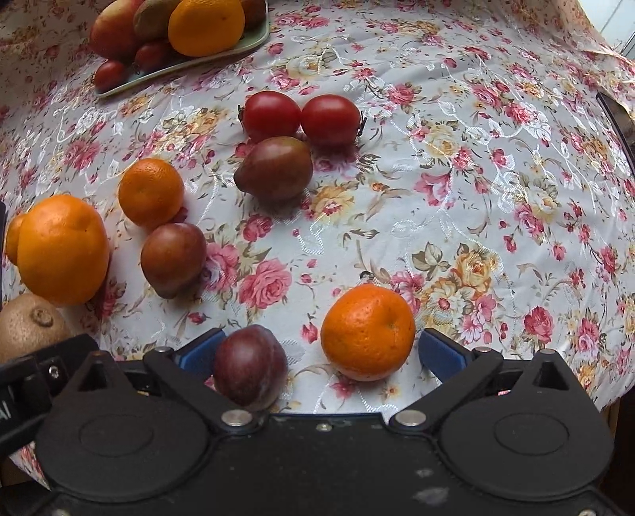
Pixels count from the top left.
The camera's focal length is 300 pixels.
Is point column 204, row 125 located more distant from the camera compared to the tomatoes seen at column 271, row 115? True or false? true
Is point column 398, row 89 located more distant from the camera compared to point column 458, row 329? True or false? true
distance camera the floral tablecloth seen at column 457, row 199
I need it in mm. 167 mm
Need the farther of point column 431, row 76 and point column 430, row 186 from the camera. point column 431, row 76
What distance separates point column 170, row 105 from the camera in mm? 188 mm
